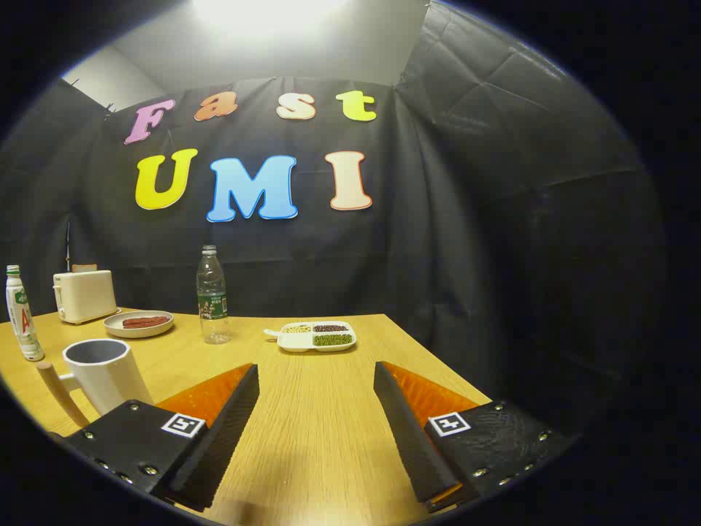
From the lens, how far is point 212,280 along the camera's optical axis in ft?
1.405

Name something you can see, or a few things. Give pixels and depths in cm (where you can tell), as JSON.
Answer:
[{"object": "wooden table", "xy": [315, 446], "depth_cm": 15.5}, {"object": "white bottle", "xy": [23, 318]}, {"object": "clear plastic bottle", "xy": [212, 306]}, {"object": "plate", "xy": [139, 324]}, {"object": "white toaster", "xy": [82, 294]}, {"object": "white cup", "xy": [103, 370]}]

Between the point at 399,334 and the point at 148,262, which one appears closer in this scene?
the point at 399,334

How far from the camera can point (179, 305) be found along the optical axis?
72.6cm

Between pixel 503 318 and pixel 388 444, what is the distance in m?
0.739

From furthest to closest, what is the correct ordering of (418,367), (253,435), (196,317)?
(196,317)
(418,367)
(253,435)

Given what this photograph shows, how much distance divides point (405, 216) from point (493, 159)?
43.7 centimetres

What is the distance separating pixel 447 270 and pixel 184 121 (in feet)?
4.490

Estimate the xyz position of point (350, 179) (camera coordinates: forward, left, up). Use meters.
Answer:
(0.862, -0.008, 0.365)

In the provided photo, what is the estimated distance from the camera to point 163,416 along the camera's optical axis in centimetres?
5.2

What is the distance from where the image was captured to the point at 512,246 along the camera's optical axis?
0.669 metres

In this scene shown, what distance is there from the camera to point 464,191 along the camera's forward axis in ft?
2.578

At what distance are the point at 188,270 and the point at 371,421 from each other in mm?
841

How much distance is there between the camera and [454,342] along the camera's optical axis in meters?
0.773

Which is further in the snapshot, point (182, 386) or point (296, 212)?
point (296, 212)

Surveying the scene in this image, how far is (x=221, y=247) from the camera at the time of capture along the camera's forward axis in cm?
76.9

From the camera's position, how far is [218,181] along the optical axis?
76.8cm

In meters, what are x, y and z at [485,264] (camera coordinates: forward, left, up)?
(0.758, -0.481, -0.002)
